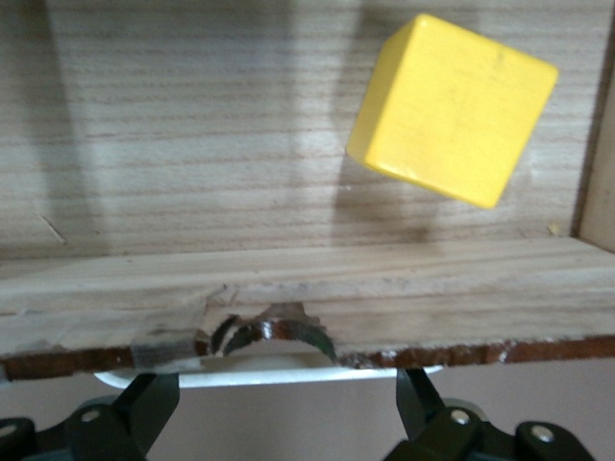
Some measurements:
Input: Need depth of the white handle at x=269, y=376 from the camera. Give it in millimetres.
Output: About 166 mm
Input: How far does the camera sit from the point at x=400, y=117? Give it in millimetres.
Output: About 119 mm
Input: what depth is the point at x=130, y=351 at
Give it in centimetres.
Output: About 11.9 cm
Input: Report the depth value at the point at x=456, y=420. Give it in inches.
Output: About 4.1 in
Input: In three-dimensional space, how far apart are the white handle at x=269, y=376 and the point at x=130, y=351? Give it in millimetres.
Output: About 67 mm
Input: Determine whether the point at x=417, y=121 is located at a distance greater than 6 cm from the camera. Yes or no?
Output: Yes
